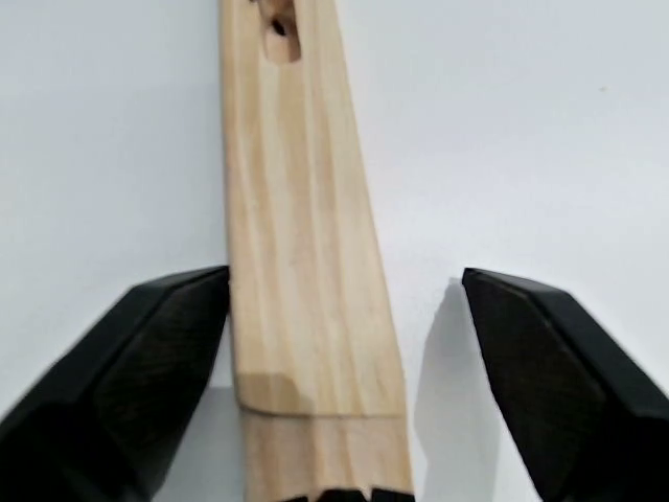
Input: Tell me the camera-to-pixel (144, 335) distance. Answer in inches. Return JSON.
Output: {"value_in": 2.4}
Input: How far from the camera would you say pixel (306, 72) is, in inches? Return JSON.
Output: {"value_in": 3.9}
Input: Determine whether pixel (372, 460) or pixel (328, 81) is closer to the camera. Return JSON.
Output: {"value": "pixel (372, 460)"}
